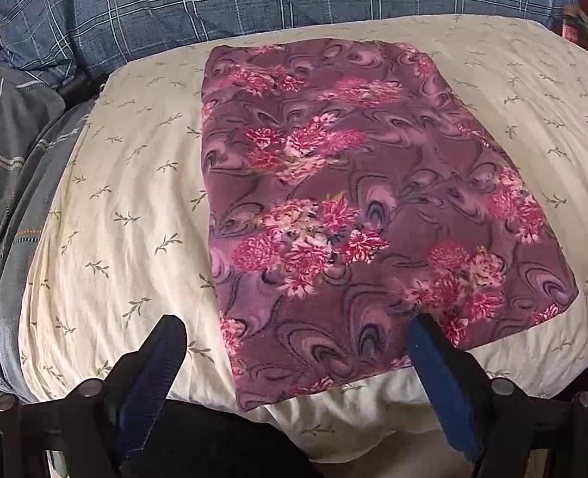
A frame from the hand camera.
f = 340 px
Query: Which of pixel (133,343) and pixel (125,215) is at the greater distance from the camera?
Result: Pixel (125,215).
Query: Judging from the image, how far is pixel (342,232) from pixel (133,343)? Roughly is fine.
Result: About 15 cm.
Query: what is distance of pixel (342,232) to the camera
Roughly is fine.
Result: About 18 cm.
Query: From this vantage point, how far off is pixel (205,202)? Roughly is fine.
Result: About 24 cm.
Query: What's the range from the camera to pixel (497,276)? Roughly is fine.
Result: About 17 cm.
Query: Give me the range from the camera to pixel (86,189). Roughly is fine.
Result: About 27 cm.
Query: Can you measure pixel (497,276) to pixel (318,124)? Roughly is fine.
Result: About 16 cm.
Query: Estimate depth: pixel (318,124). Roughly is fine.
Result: About 23 cm.
